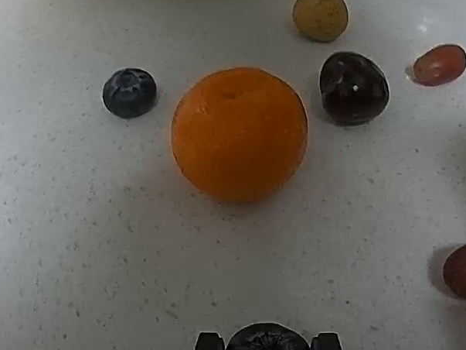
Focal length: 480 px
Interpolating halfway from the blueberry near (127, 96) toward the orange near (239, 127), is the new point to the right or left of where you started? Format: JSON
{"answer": "right"}

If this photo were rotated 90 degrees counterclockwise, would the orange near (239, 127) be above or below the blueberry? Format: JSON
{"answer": "above"}

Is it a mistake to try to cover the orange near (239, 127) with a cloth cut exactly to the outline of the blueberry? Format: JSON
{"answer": "yes"}

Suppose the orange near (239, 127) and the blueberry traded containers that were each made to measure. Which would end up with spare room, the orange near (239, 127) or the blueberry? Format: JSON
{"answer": "the blueberry"}

